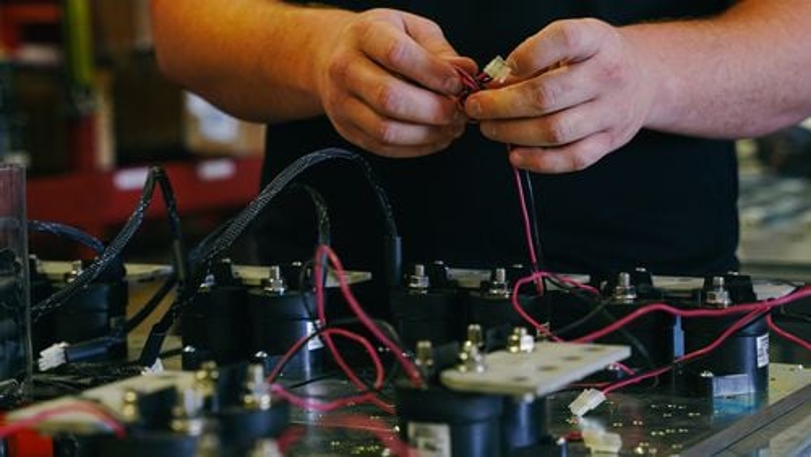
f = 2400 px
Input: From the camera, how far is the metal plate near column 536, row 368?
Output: 146.8 centimeters
